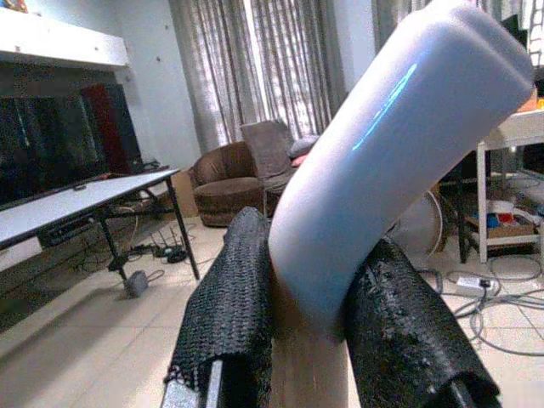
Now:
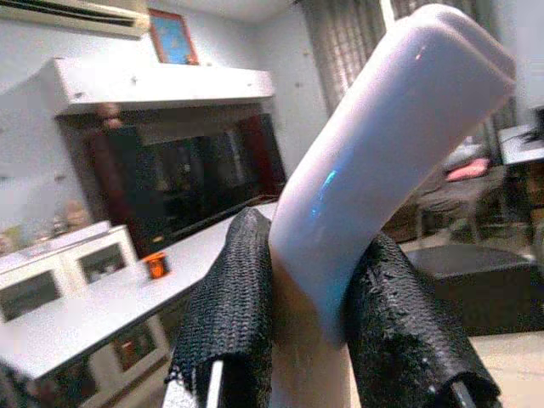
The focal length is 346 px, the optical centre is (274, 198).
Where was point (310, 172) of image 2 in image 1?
moved
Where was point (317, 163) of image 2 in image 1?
moved
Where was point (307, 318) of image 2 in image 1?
moved
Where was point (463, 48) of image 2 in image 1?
moved
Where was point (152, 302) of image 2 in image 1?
out of view
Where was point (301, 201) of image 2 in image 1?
moved
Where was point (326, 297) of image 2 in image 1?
moved
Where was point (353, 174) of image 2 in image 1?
moved
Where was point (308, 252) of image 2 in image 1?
moved
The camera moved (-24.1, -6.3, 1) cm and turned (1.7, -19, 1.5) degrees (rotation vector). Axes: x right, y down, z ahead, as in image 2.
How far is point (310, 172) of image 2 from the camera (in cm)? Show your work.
In image 1: it moved, so can't triangulate
Depth by eye ≈ 7.0 cm
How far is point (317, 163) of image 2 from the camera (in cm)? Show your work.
In image 1: it moved, so can't triangulate
Depth by eye ≈ 7.0 cm
